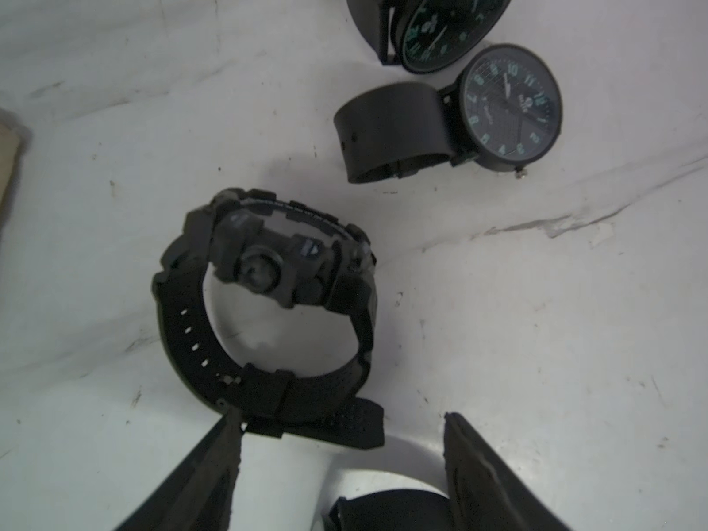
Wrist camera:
**Question:** What left/right and up/down correction puts the black round-faced watch at (433,30) dead ahead of the jaws, in cm?
**Answer:** right by 2.9, up by 10.7

**Question:** Along the gripper's pointing direction, how far is the fingertip plane from the black round-faced watch at (433,30), in cm? Number only.
**Answer:** 5.9

